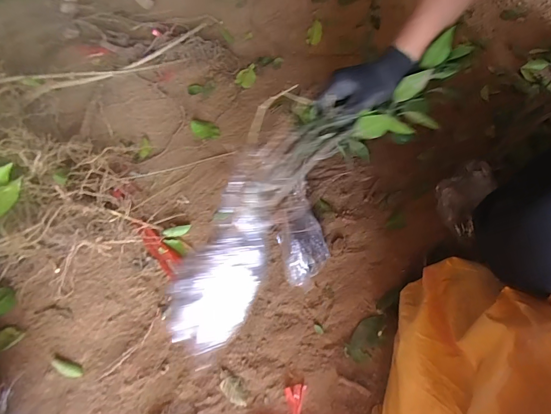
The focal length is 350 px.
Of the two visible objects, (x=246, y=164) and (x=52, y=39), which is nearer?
(x=246, y=164)

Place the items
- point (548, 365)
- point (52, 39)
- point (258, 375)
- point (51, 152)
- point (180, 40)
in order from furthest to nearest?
1. point (52, 39)
2. point (180, 40)
3. point (51, 152)
4. point (258, 375)
5. point (548, 365)

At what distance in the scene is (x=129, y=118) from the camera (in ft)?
2.962

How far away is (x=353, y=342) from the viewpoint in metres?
0.558

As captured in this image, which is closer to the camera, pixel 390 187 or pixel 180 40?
pixel 390 187

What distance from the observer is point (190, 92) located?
950 mm

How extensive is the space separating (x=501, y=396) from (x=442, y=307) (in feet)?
0.406

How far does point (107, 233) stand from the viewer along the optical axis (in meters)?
0.714

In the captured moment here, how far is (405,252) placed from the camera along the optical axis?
0.607m

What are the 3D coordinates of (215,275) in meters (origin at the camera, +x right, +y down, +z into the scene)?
(-0.067, 0.078, 0.415)

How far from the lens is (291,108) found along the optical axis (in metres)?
0.849

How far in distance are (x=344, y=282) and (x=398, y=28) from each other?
3.116 feet

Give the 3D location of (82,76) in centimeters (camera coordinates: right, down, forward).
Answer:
(-44.4, -30.4, 87.0)

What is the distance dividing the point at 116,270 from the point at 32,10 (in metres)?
0.941

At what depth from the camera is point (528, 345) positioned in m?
0.363

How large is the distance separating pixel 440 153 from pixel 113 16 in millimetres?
993

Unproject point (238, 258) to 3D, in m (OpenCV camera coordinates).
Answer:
(-0.041, 0.061, 0.419)

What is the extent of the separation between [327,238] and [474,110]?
0.463 m

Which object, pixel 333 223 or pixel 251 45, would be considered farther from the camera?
pixel 251 45

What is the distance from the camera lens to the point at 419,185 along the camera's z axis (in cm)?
67.2

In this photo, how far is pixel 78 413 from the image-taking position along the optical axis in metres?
0.573

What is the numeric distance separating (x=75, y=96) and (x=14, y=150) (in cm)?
22.5

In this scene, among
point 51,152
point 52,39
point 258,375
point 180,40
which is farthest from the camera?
point 52,39
